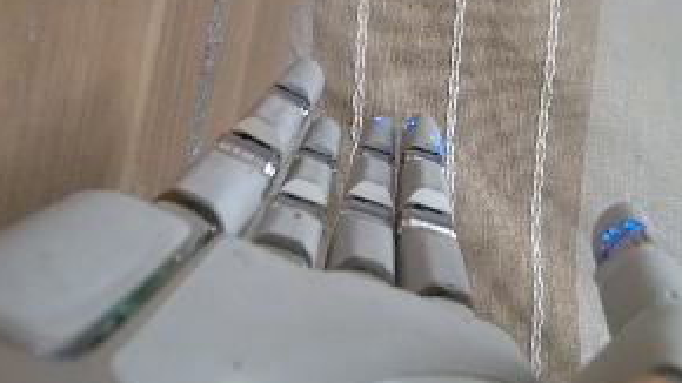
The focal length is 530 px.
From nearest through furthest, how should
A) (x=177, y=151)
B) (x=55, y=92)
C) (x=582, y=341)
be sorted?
1. (x=55, y=92)
2. (x=177, y=151)
3. (x=582, y=341)

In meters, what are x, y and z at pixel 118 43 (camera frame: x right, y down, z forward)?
(-0.080, -0.051, 0.204)

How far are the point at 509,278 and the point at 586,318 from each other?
0.104 meters

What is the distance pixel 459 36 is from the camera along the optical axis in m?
0.551

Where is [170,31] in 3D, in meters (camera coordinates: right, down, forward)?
(-0.076, -0.068, 0.247)

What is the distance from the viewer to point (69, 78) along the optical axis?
0.586ft

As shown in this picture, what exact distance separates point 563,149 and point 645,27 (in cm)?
15.5

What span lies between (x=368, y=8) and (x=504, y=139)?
20.1 centimetres

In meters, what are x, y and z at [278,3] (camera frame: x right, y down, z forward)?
(-0.052, -0.152, 0.456)

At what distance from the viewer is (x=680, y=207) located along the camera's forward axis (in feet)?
1.857

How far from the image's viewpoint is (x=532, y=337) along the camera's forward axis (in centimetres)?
59.4

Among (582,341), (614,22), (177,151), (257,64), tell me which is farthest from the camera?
(582,341)

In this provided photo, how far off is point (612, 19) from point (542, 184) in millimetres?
186

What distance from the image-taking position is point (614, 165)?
0.563 meters

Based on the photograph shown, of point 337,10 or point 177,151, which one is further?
point 337,10

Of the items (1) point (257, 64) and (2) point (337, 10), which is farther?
(2) point (337, 10)

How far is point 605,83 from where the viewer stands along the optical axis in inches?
21.57

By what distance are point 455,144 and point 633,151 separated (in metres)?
0.206

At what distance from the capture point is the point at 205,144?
0.338 metres

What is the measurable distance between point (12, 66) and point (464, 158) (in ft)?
1.570

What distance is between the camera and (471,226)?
0.582 meters

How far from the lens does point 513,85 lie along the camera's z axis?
0.556 m
